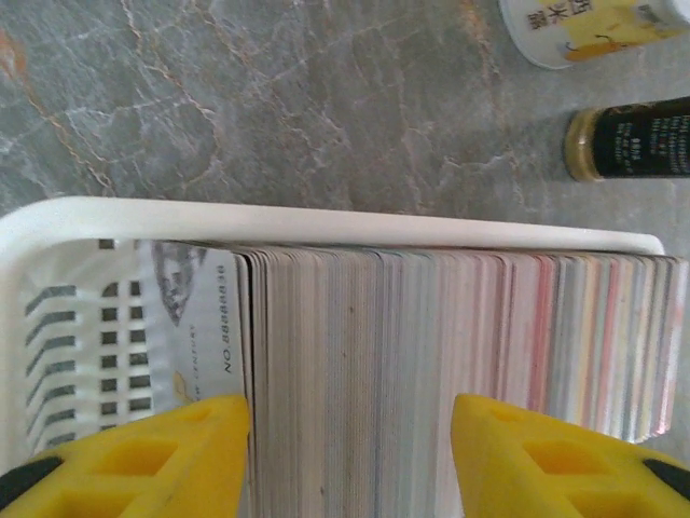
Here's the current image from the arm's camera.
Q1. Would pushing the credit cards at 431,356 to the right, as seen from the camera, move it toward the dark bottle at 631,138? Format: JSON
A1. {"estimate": "yes"}

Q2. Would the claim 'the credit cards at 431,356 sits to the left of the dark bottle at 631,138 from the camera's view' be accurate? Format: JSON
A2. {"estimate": "yes"}

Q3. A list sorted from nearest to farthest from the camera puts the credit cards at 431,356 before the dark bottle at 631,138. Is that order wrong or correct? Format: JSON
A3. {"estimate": "correct"}

